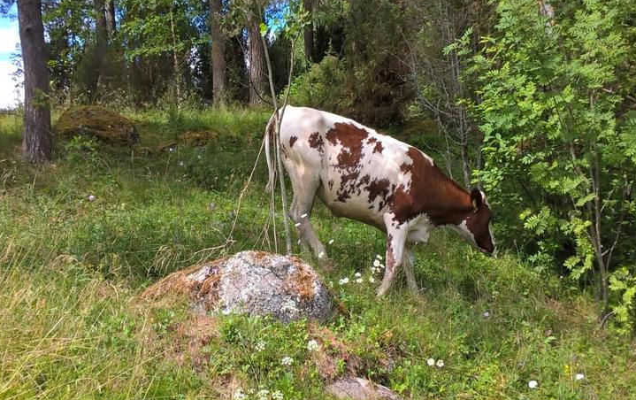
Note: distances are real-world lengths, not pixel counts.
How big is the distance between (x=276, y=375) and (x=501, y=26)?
156 inches

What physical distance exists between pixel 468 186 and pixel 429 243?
61.6 inches

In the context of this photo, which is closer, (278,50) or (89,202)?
(89,202)

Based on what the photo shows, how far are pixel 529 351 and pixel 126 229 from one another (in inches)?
165

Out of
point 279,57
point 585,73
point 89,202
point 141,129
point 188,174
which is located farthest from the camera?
point 279,57

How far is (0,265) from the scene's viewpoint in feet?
15.4

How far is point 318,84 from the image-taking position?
15014 millimetres

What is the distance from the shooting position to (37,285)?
4.36 meters

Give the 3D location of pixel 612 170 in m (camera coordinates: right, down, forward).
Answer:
(3.10, -0.31, 6.57)

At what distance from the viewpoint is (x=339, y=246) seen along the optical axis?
7.29 meters

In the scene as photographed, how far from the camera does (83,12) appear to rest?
2345 cm

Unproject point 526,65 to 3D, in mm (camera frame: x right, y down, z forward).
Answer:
(1920, -1245, 5717)

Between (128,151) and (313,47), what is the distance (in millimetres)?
9277

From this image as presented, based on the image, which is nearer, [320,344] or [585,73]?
[320,344]

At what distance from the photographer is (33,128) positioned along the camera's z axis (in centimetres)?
1000

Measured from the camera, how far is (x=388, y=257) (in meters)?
6.22

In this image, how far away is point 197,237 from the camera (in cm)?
659

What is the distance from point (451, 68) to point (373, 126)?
4919mm

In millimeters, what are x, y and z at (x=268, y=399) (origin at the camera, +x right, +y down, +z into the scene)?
(-293, 1174, 3496)

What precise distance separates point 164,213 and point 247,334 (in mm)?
3937

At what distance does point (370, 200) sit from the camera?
653 centimetres

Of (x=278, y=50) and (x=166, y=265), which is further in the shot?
(x=278, y=50)

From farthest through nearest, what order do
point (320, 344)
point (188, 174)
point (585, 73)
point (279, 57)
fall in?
point (279, 57), point (188, 174), point (585, 73), point (320, 344)
